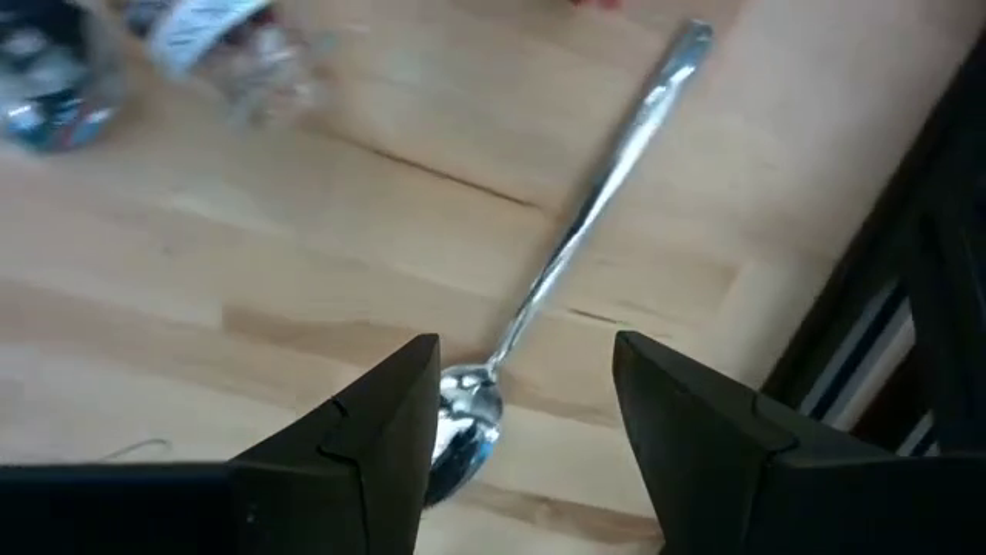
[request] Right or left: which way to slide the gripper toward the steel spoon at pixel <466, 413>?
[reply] Left, no doubt.
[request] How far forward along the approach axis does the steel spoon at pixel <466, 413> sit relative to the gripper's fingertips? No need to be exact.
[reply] Roughly 7 cm.
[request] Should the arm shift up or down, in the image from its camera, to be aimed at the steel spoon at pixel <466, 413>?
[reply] It's down.
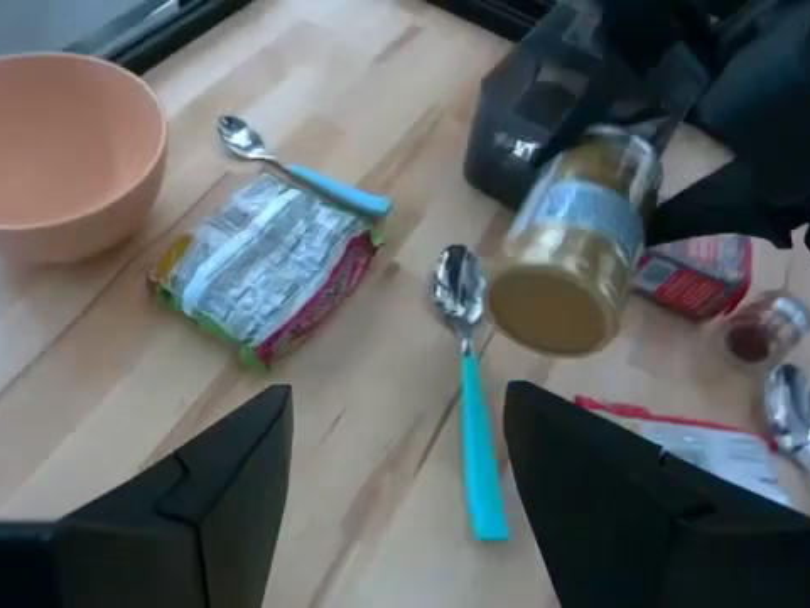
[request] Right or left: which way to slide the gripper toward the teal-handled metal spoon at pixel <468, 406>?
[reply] Right, no doubt.
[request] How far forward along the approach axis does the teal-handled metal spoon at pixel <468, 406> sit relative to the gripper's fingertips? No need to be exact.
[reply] Roughly 20 cm.
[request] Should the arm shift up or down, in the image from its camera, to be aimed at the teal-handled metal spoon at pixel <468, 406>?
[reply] It's down.
